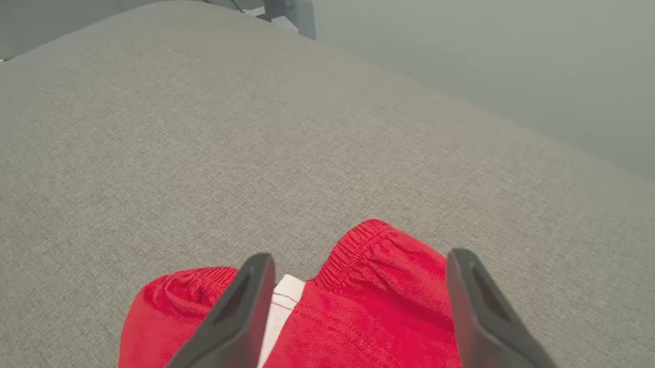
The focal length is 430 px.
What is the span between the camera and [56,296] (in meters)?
0.275

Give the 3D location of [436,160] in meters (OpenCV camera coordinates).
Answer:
(0.085, -0.018, 0.336)

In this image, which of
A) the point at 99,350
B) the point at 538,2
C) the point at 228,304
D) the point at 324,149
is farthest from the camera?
the point at 538,2

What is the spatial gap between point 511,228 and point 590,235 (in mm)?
54

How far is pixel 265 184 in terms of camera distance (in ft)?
1.059

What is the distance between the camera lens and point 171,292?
23.1 centimetres

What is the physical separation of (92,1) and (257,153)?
149.3 centimetres

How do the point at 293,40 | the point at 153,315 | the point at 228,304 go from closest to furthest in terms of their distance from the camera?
the point at 228,304 < the point at 153,315 < the point at 293,40

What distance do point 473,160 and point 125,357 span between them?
10.54 inches

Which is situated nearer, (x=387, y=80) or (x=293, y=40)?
(x=387, y=80)

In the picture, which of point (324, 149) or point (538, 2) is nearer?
point (324, 149)

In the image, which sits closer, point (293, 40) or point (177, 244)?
point (177, 244)

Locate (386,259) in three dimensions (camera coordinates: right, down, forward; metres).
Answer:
(0.031, 0.040, 0.222)

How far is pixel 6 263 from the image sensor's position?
0.298 meters

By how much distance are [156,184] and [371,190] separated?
16.1cm

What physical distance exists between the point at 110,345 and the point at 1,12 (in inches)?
65.01

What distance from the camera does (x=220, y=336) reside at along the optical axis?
7.9 centimetres

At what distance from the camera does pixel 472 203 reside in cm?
30.0

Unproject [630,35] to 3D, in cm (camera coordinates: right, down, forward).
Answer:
(37.0, -18.2, 51.7)

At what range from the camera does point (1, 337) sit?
262mm

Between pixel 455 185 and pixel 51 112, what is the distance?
0.367 metres

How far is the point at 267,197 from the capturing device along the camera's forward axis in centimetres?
31.4

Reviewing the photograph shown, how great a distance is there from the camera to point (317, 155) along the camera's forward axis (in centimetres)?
34.3
